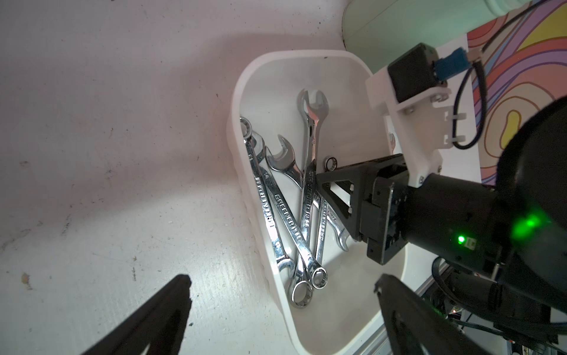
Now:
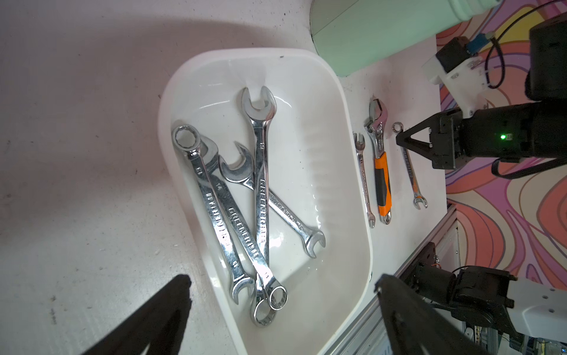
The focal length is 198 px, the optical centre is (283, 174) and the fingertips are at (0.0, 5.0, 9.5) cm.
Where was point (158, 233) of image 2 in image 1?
[212, 212]
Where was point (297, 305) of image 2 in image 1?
[333, 291]
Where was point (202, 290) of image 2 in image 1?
[246, 269]
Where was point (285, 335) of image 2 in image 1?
[321, 318]
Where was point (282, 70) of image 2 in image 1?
[326, 71]
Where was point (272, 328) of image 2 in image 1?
[308, 310]
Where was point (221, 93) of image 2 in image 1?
[272, 91]
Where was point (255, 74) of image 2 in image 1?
[303, 75]
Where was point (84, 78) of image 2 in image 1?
[164, 80]
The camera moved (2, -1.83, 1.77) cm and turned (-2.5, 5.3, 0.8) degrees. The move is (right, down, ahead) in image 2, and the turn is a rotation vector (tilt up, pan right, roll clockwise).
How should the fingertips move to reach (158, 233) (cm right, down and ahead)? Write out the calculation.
Same point in image 1: (212, 212)
Lens distortion: small
Without the rotation = (212, 212) rotated by (2.5, -5.3, -0.8) degrees = (192, 206)
Parallax in x = 192 − 158 = 34 px
Pixels from centre = 192 − 283 = -91 px
Depth = (focal length × move right − pixels from centre × move ahead) / parallax = (198 × 2 − (-91) × 1.77) / 34 = (396 − (-161.07)) / 34 = 557.07 / 34 = 16.4 cm
Right of the camera ≈ -10.4 cm
Down from the camera ≈ 4.6 cm
Offset = (right, down, depth) − fingertips = (-10.4, 4.6, 16.4) − (0.0, 5.0, 9.5) = (-10.4, -0.4, 6.9) cm
Would closing now pinch that exact spot? no
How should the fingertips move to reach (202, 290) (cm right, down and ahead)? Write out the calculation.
Same point in image 1: (246, 269)
Lens distortion: small
Without the rotation = (246, 269) rotated by (2.5, -5.3, -0.8) degrees = (229, 261)
Parallax in y = 261 − 290 = -29 px
Pixels from centre = 261 − 174 = 87 px
Depth = (focal length × move down − pixels from centre × move ahead) / parallax = (198 × (-1.83) − 87 × 1.77) / (-29) = (-362.34 − 153.99) / (-29) = -516.33 / (-29) = 17.8 cm
Right of the camera ≈ -7.3 cm
Down from the camera ≈ 9.7 cm
Offset = (right, down, depth) − fingertips = (-7.3, 9.7, 17.8) − (0.0, 5.0, 9.5) = (-7.3, 4.7, 8.3) cm
Would closing now pinch that exact spot? no
